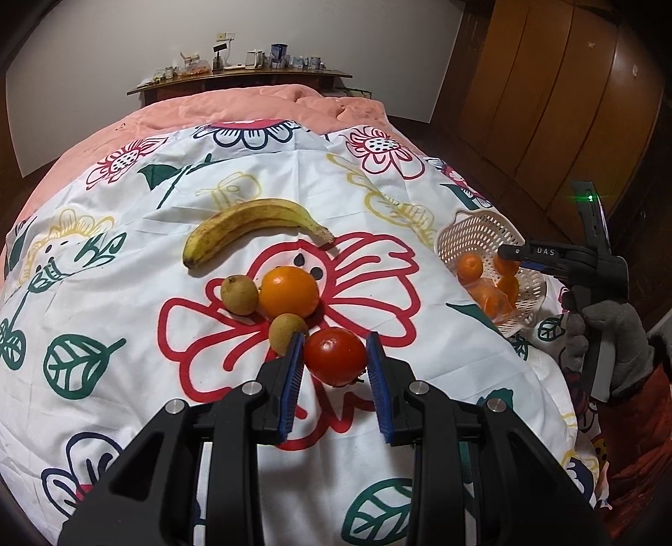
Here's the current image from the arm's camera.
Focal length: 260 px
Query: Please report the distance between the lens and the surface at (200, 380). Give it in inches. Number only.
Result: 5
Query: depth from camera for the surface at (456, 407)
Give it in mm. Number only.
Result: 69
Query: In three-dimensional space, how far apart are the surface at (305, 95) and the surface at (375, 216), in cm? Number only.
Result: 99
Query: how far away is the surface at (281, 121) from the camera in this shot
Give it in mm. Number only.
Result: 397
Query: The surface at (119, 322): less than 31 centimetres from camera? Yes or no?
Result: yes
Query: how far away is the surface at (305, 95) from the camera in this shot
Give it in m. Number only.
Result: 0.90
